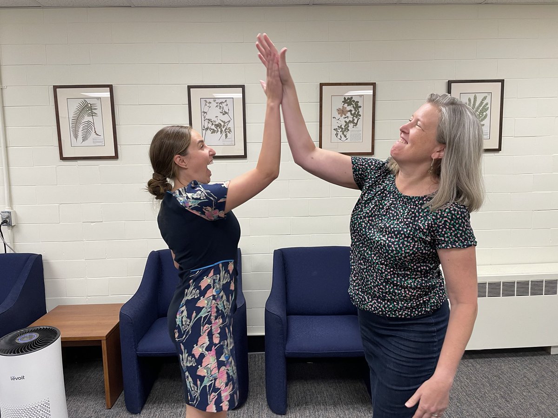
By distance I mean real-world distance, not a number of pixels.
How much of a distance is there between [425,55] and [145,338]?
282 centimetres

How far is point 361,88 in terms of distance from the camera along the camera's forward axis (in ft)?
9.70

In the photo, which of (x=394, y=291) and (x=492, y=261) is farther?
(x=492, y=261)

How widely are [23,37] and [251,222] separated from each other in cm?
213

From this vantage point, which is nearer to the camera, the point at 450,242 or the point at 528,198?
the point at 450,242

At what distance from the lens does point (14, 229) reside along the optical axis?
2.97 meters

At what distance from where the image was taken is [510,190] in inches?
123

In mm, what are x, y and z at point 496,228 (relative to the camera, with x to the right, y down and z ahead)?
(1753, 155, 3152)

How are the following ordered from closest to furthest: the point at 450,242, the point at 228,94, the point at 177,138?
the point at 450,242 < the point at 177,138 < the point at 228,94

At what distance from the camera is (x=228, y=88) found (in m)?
2.91

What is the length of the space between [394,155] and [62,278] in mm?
2794

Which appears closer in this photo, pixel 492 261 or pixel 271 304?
pixel 271 304

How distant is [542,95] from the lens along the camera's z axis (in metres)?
3.03

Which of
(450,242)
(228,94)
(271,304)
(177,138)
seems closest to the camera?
(450,242)

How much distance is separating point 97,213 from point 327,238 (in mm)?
1796

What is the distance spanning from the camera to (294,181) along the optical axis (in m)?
3.05

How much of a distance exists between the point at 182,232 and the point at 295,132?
0.55m

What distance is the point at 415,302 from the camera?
4.10ft

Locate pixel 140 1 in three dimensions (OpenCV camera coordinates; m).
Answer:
(-0.97, -1.46, 2.75)

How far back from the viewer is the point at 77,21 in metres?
2.84

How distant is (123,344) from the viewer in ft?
7.80

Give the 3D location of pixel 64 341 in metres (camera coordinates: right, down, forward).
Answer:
(-1.32, 0.82, 2.41)

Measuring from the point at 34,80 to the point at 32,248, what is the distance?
1.26 m
